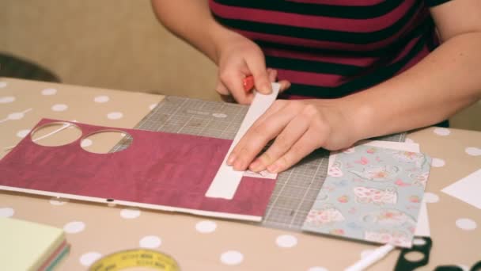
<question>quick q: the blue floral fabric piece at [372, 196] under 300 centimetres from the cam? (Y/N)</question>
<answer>Y</answer>
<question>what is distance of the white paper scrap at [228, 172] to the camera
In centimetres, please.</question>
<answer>127.0 centimetres</answer>
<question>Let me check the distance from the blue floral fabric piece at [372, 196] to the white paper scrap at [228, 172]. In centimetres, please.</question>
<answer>21.1 centimetres</answer>
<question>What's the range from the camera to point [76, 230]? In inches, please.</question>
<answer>46.4 inches</answer>
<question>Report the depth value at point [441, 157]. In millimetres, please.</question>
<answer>1335 millimetres</answer>
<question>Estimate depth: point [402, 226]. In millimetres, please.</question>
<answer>1173 millimetres</answer>
